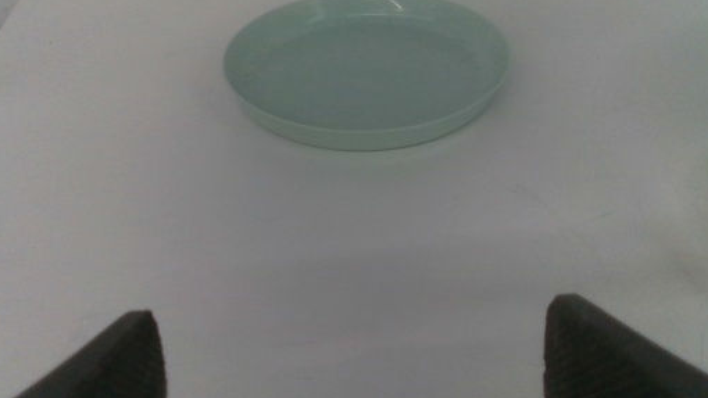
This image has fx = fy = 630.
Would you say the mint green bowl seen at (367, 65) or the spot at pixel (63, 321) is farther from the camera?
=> the mint green bowl seen at (367, 65)
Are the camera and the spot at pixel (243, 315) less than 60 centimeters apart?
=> yes
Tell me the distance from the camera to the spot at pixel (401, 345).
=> 26.0 centimeters
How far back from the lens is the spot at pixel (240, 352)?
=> 26.1 centimeters
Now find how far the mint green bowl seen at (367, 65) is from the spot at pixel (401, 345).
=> 23.2 centimeters
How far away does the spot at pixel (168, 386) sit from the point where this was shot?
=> 25.1 centimeters
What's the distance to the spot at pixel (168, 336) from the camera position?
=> 27.0 centimeters
